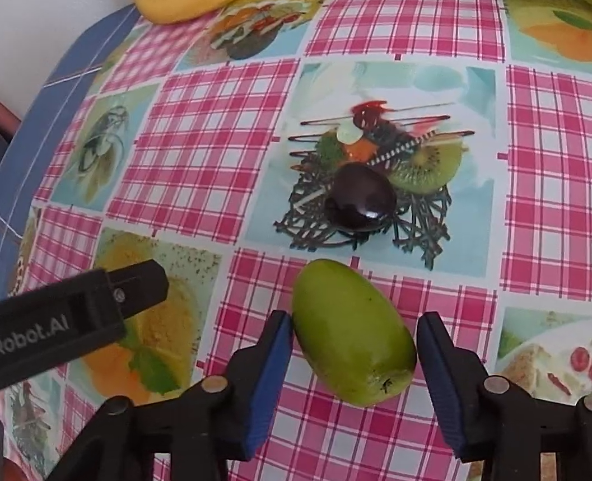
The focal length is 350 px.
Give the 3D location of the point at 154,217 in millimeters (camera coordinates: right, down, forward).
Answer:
(-89, -14, 203)

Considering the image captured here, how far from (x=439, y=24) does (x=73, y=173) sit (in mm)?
323

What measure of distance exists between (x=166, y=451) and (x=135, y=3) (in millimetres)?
425

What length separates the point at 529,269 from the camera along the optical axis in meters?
0.12

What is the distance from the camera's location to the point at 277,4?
0.24 m

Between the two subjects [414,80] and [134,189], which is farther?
[134,189]

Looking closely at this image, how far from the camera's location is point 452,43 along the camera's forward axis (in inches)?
6.35

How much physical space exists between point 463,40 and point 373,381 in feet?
0.62

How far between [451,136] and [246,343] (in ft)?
0.45

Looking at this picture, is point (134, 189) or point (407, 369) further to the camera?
point (134, 189)

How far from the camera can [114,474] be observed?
5.0 centimetres

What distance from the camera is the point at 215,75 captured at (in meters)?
0.23

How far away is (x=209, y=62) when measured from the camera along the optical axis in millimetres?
237

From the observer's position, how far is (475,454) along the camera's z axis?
2.33 inches

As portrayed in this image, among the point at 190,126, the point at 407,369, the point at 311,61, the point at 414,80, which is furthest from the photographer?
the point at 190,126

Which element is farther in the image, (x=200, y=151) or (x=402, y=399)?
(x=200, y=151)

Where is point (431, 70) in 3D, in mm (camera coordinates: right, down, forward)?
(71, -94, 161)

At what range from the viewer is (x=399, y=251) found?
0.459 ft

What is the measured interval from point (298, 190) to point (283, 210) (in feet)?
0.04

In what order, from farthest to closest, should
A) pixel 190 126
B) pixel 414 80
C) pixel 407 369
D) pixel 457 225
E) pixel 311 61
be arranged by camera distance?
1. pixel 190 126
2. pixel 311 61
3. pixel 414 80
4. pixel 457 225
5. pixel 407 369

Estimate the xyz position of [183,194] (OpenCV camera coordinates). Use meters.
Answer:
(-0.068, -0.027, 0.199)

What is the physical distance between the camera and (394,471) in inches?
4.38
